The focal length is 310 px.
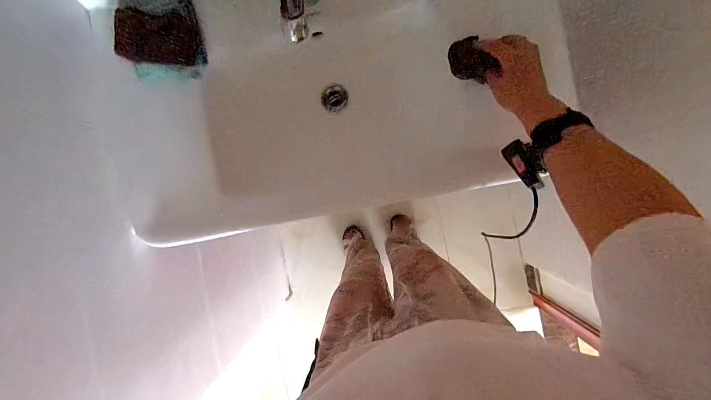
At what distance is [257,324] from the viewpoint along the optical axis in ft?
3.469

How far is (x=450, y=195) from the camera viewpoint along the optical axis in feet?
4.512

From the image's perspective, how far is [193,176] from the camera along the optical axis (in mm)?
764

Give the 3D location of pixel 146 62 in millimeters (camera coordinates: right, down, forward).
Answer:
(-435, -287, 644)

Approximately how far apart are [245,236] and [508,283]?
1.168 m

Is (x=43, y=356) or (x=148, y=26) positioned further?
(x=148, y=26)

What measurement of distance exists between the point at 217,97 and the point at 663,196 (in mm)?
830

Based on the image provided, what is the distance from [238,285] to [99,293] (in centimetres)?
45.4

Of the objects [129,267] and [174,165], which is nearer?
[129,267]

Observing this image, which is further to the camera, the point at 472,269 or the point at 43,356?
the point at 472,269

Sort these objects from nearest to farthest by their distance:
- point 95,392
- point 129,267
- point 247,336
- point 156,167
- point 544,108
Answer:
point 544,108 < point 95,392 < point 129,267 < point 156,167 < point 247,336

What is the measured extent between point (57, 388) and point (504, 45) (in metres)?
0.788

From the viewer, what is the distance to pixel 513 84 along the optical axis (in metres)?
0.436

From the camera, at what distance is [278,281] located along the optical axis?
1308 mm

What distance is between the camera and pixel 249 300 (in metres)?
1.025

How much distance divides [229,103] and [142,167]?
255 millimetres

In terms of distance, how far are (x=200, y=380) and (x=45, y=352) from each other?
1.178ft

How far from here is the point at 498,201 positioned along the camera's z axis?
4.290 ft

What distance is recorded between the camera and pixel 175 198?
724 millimetres

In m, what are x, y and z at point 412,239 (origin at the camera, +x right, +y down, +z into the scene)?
(0.244, 0.171, 1.328)

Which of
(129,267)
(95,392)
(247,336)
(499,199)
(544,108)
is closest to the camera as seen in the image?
(544,108)

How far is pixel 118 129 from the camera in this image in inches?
24.73

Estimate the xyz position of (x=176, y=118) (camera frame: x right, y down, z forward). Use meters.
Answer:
(-0.416, -0.191, 0.720)
